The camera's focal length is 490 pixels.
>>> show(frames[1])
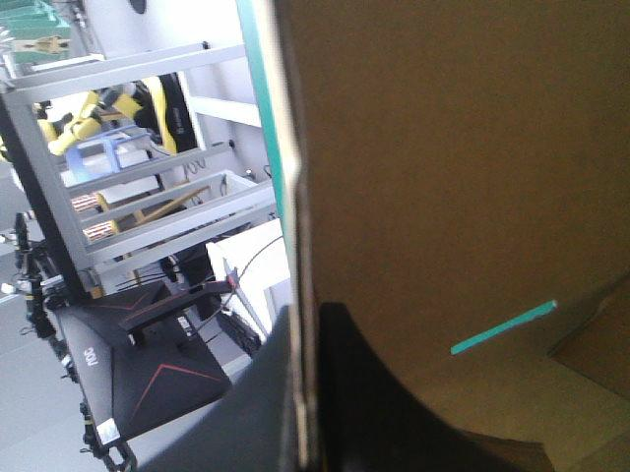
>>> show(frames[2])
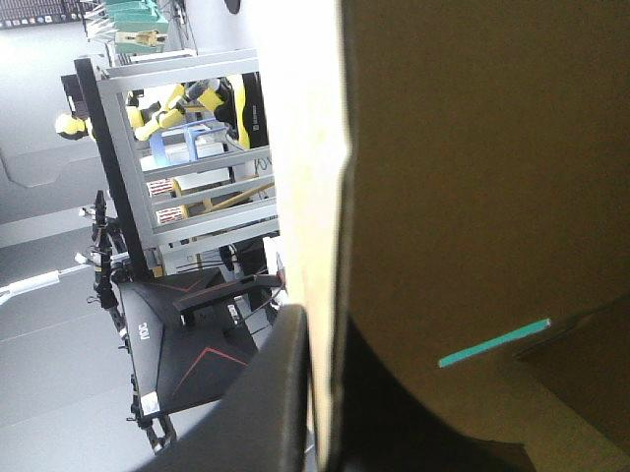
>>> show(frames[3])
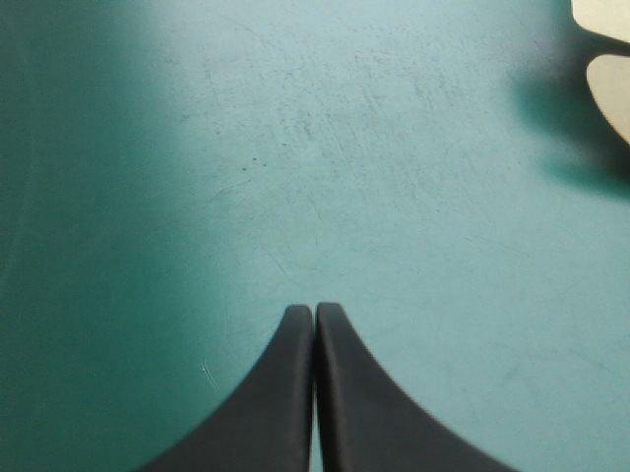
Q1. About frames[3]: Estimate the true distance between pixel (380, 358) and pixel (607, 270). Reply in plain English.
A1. 0.18 m

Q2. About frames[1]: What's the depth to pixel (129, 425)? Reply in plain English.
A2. Looks like 1.95 m.

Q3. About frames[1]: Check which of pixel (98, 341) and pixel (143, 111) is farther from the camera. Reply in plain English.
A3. Farther: pixel (143, 111)

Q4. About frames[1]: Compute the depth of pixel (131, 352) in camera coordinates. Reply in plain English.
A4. It's 2.30 m away.

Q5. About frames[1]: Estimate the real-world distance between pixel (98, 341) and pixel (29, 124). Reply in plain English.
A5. Roughly 1.08 m.

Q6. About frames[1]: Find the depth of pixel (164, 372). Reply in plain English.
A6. It's 2.16 m away.

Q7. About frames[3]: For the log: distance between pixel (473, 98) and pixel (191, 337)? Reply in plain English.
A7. roughly 0.32 m

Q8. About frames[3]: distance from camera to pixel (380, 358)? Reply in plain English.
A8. 0.31 m or so.

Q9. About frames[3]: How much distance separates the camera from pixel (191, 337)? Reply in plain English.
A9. About 0.31 m.

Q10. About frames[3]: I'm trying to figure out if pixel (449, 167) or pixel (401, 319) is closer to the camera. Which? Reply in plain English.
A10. Pretty sure it's pixel (401, 319).

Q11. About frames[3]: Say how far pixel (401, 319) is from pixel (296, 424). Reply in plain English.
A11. Looks like 0.26 m.

